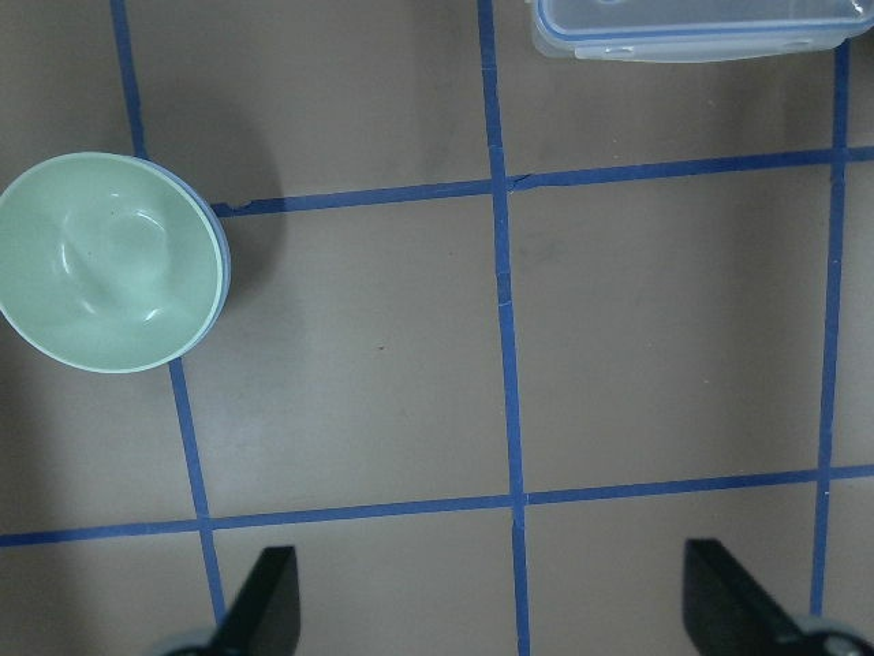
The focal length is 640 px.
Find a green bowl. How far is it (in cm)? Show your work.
Position in the image: (103, 261)
Edges: (115, 155), (115, 373)
Span in pixels = 373 - 155 = 218 px
True span ≈ 13.6 cm
Distance = focal length * true span / span in pixels = 640 * 13.6 / 218 = 39.9 cm
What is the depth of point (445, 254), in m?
0.453
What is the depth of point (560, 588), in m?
0.510
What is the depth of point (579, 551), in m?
0.503
